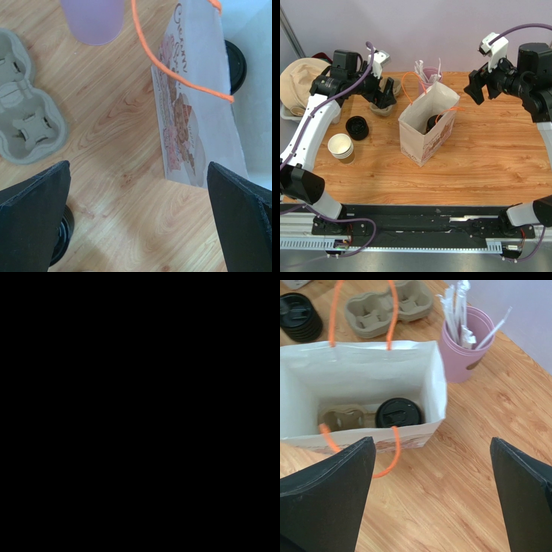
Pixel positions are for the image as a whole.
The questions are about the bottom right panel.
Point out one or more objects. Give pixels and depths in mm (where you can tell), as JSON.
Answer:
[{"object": "orange handle", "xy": [392, 319]}, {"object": "takeout coffee", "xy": [398, 413], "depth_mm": 431}, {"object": "paper bag", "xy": [354, 374], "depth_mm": 401}, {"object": "carrier", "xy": [337, 418], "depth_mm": 493}]

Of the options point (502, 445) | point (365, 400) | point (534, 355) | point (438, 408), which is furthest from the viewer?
point (534, 355)

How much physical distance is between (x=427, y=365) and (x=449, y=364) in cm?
16.6

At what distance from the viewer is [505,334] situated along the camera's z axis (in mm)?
661

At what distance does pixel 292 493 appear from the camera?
69 mm

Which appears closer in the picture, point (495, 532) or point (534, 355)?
point (495, 532)

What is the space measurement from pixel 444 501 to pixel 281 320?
1.725 feet

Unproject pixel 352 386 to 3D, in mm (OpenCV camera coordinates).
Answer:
(-109, -51, 436)

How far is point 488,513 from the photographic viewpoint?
20.94 inches

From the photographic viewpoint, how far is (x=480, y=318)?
0.506 m

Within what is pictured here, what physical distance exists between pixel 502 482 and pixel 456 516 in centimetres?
44.9

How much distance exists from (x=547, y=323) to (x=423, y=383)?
350 millimetres

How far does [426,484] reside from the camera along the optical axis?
0.541m

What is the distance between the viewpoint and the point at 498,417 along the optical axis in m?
0.596

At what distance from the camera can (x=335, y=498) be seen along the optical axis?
0.094m

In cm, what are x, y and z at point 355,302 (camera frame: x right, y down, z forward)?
(-14.3, -27.0, 58.6)

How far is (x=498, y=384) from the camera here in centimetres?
62.0

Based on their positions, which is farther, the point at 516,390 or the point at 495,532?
the point at 516,390
